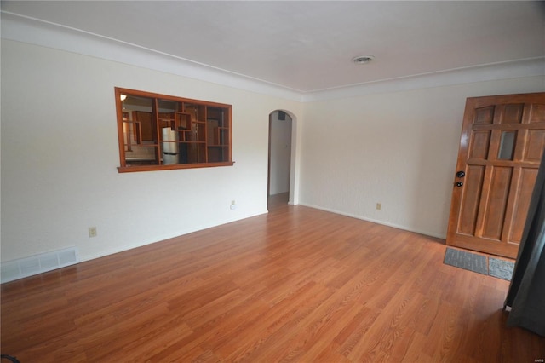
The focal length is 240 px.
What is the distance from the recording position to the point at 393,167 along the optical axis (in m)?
4.02

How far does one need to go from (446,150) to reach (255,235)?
3.05 metres

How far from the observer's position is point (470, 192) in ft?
10.5

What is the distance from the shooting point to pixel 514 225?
2.96 metres

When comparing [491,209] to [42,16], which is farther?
[491,209]

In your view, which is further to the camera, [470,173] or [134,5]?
[470,173]

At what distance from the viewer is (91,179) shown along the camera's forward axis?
2689 mm

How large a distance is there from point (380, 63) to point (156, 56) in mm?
2768

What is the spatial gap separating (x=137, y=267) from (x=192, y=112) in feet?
7.66

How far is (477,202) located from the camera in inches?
125

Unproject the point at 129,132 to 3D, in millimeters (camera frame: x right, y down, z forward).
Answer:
(-2386, -814, 4000)

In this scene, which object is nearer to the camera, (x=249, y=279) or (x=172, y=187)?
(x=249, y=279)

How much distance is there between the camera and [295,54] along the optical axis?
108 inches

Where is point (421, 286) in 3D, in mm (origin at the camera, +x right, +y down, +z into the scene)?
(1491, 1049, 2400)

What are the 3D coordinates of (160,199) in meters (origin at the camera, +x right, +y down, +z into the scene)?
(-1.53, 0.25, 3.28)

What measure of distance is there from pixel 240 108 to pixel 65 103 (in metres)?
2.28

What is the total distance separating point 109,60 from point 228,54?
1.31 meters

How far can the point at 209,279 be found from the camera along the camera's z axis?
2434 millimetres

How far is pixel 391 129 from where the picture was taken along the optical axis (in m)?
4.00

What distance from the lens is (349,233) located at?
379 cm

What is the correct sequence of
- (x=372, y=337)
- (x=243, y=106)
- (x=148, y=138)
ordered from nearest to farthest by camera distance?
(x=372, y=337)
(x=243, y=106)
(x=148, y=138)

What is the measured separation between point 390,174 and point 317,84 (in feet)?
6.51

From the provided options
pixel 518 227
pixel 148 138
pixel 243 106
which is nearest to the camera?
pixel 518 227
